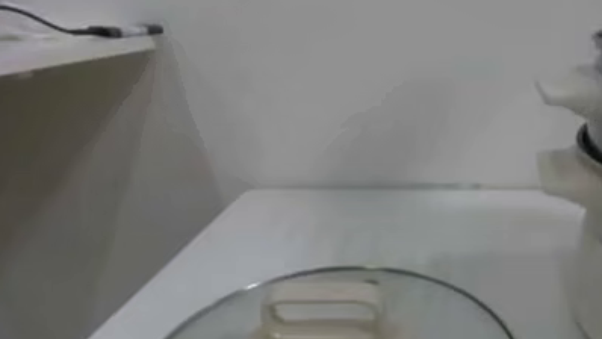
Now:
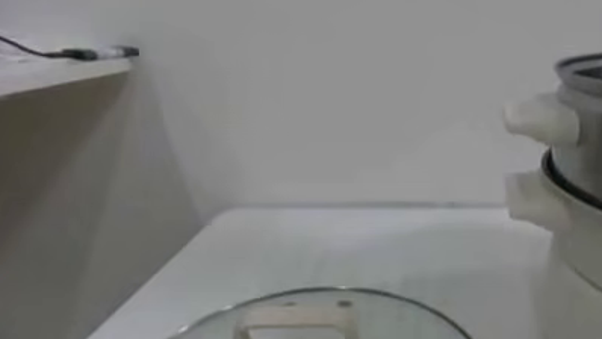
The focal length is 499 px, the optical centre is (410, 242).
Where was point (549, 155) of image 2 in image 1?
[585, 131]
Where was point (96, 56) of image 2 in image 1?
[120, 34]
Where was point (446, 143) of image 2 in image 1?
[472, 121]
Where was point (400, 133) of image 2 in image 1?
[424, 112]
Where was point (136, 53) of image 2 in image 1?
[160, 31]
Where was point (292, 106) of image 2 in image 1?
[315, 84]
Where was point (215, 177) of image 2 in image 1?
[238, 157]
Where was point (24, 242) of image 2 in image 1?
[53, 222]
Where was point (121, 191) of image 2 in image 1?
[146, 171]
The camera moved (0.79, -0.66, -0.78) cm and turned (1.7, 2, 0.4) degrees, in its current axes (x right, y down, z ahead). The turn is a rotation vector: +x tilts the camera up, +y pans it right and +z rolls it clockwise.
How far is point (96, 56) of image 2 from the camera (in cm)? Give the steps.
Same point in image 1: (120, 34)
Lens distortion: small
Corrected for the turn = (120, 34) rotated by (-1.7, -2, -0.4) degrees = (98, 49)
Parallax in y = 49 − 56 = -7 px, too small to triangulate
Depth ≈ 59.3 cm
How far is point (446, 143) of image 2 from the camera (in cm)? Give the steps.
Same point in image 1: (472, 121)
Lens distortion: small
Corrected for the turn = (472, 121) rotated by (-1.7, -2, -0.4) degrees = (453, 137)
Parallax in x = 453 − 446 = 7 px, too small to triangulate
Depth ≈ 66.7 cm
